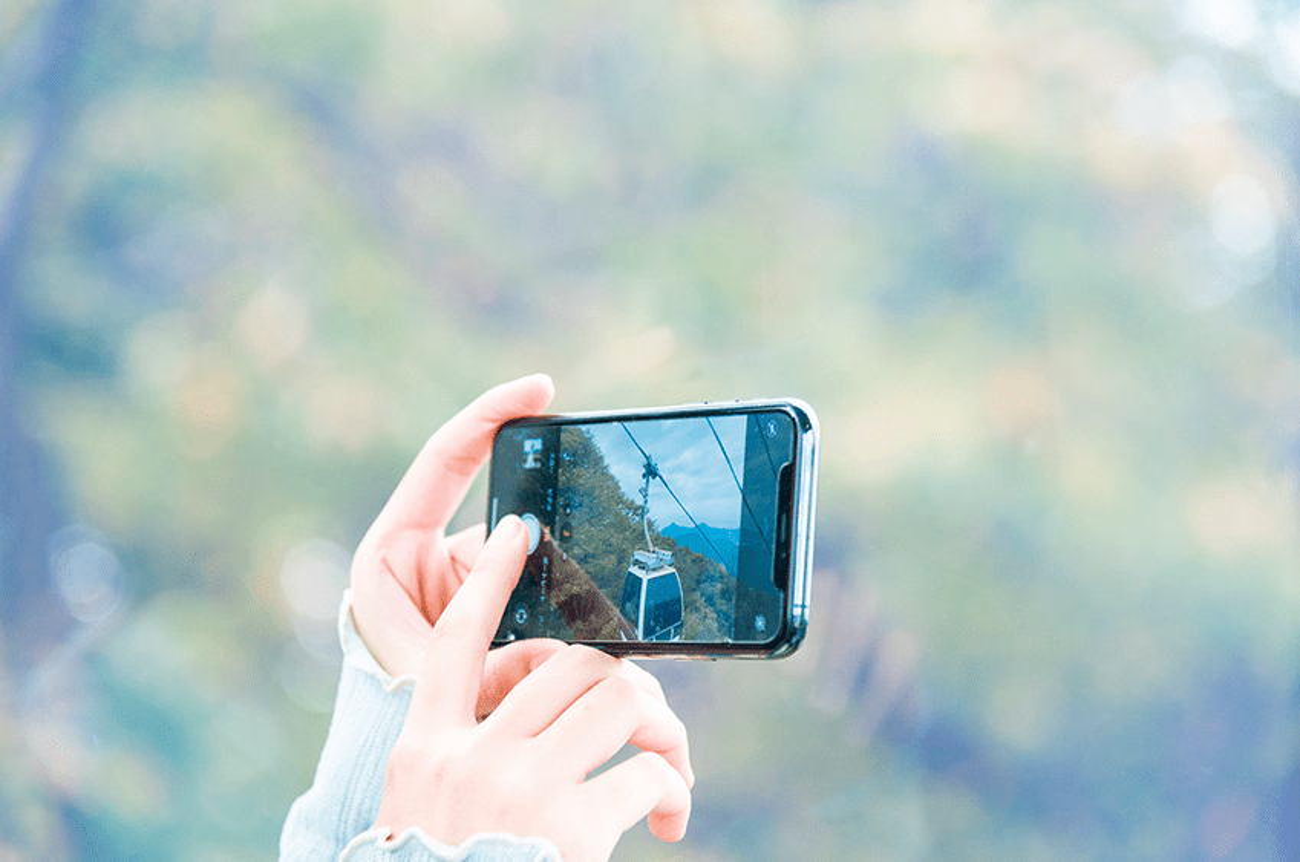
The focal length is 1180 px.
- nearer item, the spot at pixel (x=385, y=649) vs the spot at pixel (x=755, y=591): spot at pixel (x=755, y=591)
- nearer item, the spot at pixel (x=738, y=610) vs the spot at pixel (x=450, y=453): spot at pixel (x=738, y=610)
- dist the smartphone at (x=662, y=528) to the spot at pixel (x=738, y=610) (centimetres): 5.2
